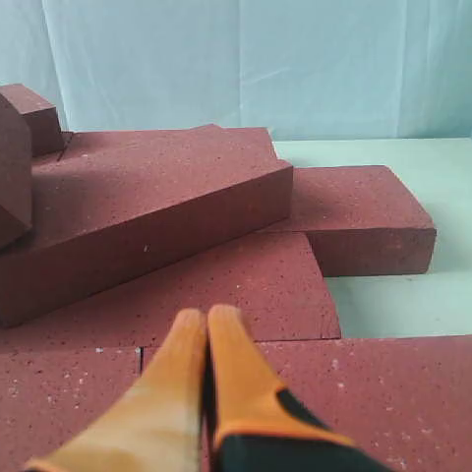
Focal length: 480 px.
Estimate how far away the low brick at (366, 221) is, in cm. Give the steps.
Physical size ≈ 12.2 cm
Edges: (285, 221), (432, 221)
Size in the image = 432 - 285 = 147 px
Depth = focal length * physical size / size in the image = 480 * 12.2 / 147 = 39.8 cm
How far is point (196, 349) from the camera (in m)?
0.094
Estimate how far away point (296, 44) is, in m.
0.624
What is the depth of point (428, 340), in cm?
29.5
